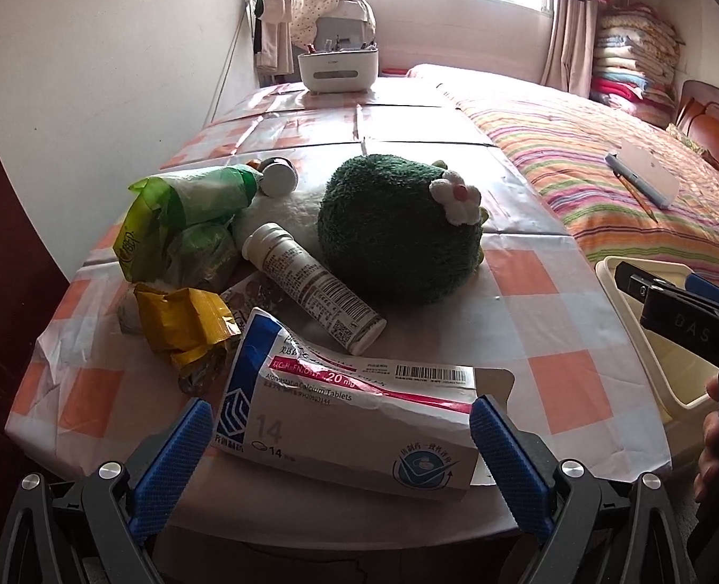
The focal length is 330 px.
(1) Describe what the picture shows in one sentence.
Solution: A gripper reaches toward a medicine box on a table with a checked cover, where a plush toy, a white tube-shaped container and crumpled wrappers also lie, with a striped bed beside it.
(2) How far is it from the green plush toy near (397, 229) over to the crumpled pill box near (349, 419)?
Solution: About 10.1 centimetres apart.
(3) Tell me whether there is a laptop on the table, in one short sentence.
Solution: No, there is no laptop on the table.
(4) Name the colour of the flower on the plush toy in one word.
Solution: White
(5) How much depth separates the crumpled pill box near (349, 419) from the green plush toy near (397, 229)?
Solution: By about 4.7 centimetres.
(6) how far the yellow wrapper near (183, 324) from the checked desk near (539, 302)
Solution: Roughly 25.2 centimetres in a straight line.
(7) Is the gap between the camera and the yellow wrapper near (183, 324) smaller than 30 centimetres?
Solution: yep
